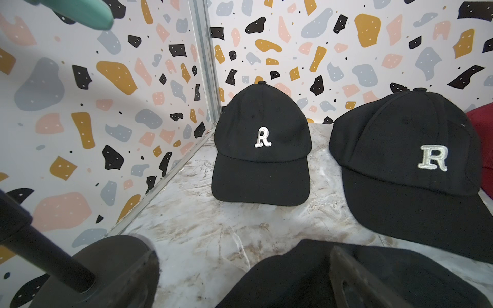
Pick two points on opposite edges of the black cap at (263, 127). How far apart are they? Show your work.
Real size ≈ 20.4 cm
Edge pixels: (259, 202), (266, 84)
Size in pixels = √((266 − 259)² + (202 − 84)²) = 118 px
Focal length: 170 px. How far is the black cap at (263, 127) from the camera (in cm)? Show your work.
Distance from the camera = focal length × real size / size in pixels = 170 × 20.4 / 118 = 29.4 cm
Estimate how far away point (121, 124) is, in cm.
29.7
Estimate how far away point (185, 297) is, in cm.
17.3
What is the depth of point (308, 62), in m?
0.409
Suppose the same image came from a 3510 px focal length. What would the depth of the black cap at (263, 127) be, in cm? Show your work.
Distance from the camera = focal length × real size / size in pixels = 3510 × 20.4 / 118 = 606.8 cm
